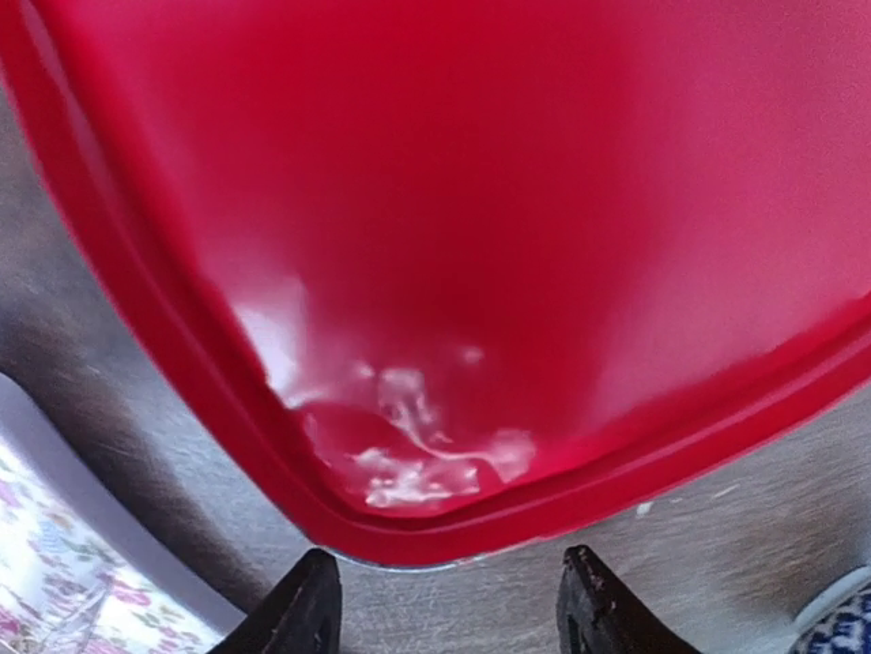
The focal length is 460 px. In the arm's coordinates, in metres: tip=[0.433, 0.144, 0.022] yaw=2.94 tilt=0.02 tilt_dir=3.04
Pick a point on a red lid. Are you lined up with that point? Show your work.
Red lid: pixel (485, 269)
Going straight down, the gripper lands at: (449, 550)
Error right in the image ≈ 0.007 m
Error up in the image ≈ 0.066 m
Image right, in the arm's axes = (cos(yaw), sin(yaw)) = (cos(2.94), sin(2.94)) = (-0.980, 0.200)
Image up, in the arm's axes = (-sin(yaw), cos(yaw)) = (-0.200, -0.980)
Move = error right · image right + error up · image up = 0.007 · (-0.980, 0.200) + 0.066 · (-0.200, -0.980) = (-0.020, -0.063) m
New position = tip + move = (0.433, 0.144) + (-0.020, -0.063) = (0.413, 0.081) m
Length of the move = √((-0.020)² + (-0.063)²) = 0.066 m
Lined up (within 0.02 m)? 0.066 ≥ 0.02, so no
